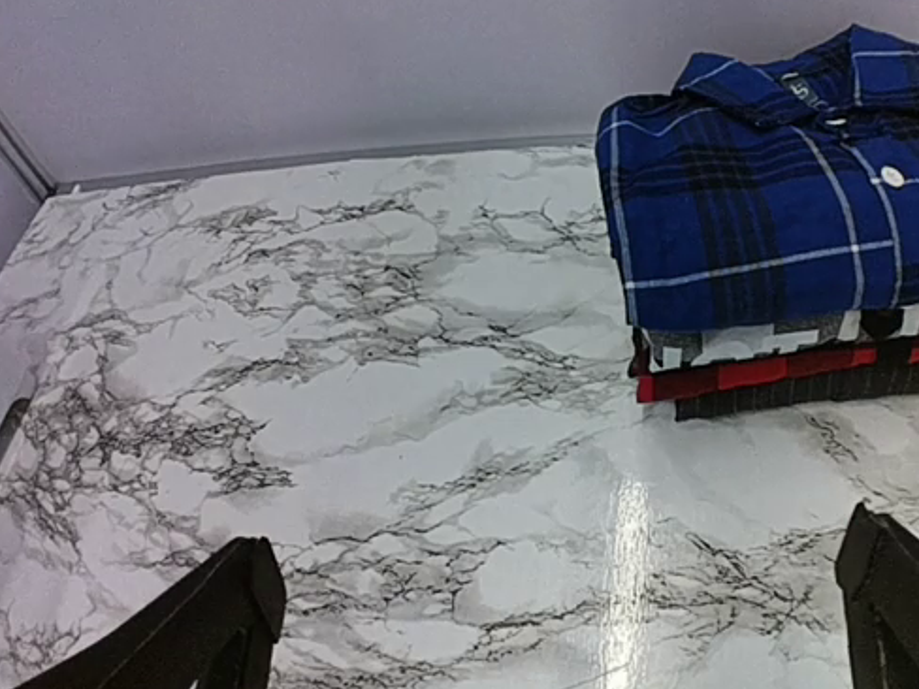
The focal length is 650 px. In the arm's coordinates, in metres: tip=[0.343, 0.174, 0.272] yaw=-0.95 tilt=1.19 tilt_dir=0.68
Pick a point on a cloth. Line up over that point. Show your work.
Cloth: pixel (869, 172)
Spot straight below the gripper: (625, 680)
Error right in the image ≈ 0.145 m
Error up in the image ≈ 0.195 m
Image right, in the arm's axes = (cos(yaw), sin(yaw)) = (cos(-0.95), sin(-0.95)) = (0.582, -0.813)
Image up, in the arm's axes = (-sin(yaw), cos(yaw)) = (0.813, 0.582)
Move = error right × image right + error up × image up = 0.145 × (0.582, -0.813) + 0.195 × (0.813, 0.582) = (0.243, -0.004) m
New position = tip + move = (0.343, 0.174) + (0.243, -0.004) = (0.586, 0.170) m
Distance to move = √(0.243² + (-0.004)²) = 0.243 m
Lined up to begin with (within 0.02 m)? 0.243 ≥ 0.02, so no
